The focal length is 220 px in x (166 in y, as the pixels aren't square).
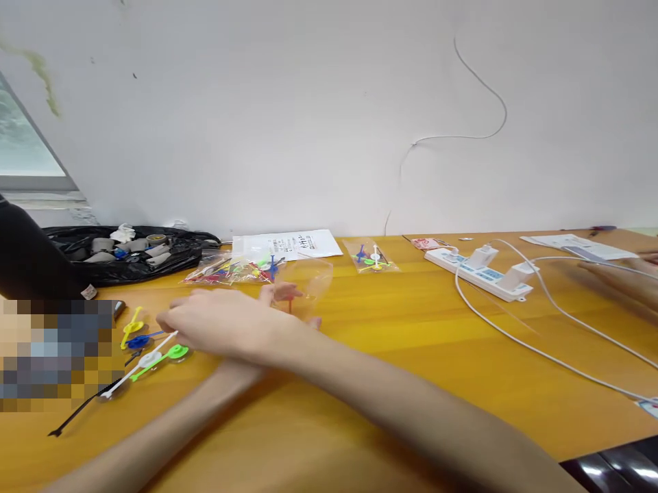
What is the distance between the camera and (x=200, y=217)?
0.582 metres

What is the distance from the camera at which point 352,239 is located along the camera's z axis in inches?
23.69

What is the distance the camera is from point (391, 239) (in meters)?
0.689

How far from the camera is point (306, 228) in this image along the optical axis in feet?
2.200

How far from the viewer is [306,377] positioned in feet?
0.548

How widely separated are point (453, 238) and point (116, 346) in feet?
2.878

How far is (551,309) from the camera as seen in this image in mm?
421

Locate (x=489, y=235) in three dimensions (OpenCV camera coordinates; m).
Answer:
(0.558, -0.050, 0.770)

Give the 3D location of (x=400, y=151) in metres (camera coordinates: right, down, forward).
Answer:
(0.182, -0.322, 0.551)

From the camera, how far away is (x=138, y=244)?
0.512m

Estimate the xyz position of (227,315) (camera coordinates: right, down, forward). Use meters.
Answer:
(-0.093, 0.084, 0.196)

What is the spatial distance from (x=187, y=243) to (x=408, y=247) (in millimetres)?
590

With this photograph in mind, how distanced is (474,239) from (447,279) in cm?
37.5

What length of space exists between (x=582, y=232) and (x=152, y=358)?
4.512 feet

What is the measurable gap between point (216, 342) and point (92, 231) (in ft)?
1.906

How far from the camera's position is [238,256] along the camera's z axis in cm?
50.9

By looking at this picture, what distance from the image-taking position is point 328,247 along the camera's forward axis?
0.588 m
